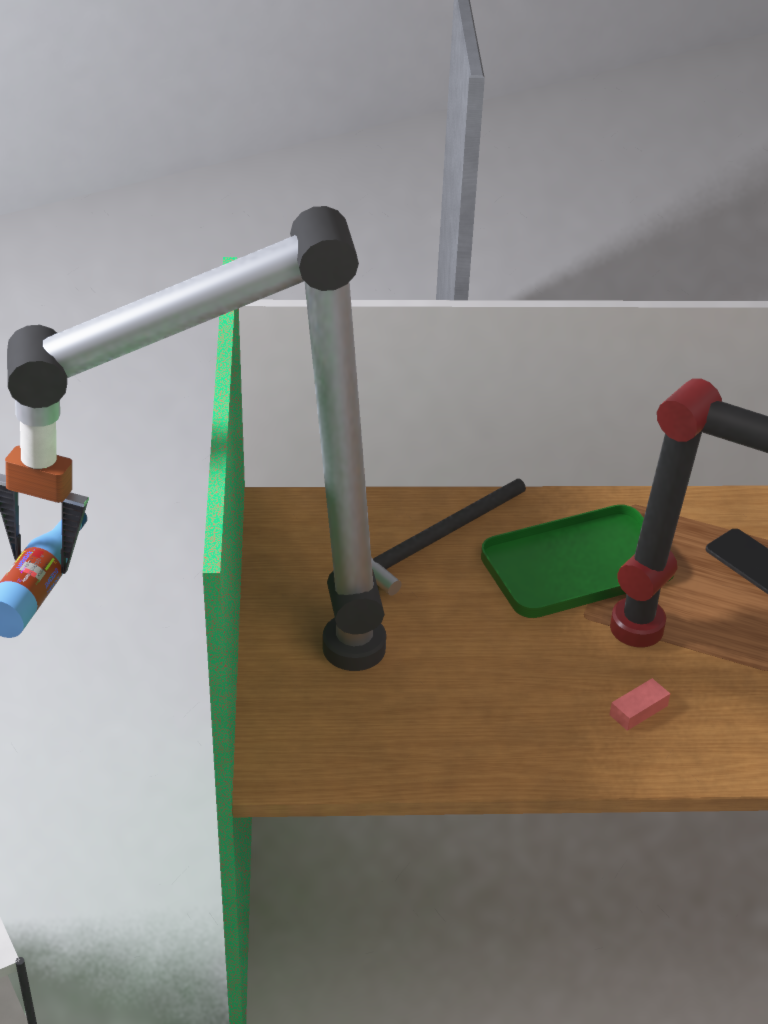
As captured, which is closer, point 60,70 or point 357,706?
point 357,706

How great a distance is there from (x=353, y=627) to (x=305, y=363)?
0.72 meters

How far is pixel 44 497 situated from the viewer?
204.7cm

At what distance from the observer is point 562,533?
100.73 inches

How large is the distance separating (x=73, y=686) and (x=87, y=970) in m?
0.64

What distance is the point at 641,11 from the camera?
16.980ft

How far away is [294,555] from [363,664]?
0.27 metres

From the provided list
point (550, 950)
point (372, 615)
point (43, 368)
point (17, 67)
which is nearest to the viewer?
point (43, 368)

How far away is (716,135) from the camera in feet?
16.21

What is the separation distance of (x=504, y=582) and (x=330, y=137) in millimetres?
2731

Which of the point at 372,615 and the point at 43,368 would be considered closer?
the point at 43,368

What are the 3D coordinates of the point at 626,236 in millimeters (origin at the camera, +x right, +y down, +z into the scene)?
(669, -760, 4482)

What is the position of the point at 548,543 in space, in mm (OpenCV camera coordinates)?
(257, 49, 2540)

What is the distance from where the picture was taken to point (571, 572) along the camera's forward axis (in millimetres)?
2491

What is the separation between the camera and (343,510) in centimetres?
214.4

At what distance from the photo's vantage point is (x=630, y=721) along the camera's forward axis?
2.25 metres

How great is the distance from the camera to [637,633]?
235.5 centimetres

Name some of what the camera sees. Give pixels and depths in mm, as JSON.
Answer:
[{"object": "hammer", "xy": [438, 533], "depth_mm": 2525}, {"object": "bottle", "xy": [30, 581], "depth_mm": 2078}]
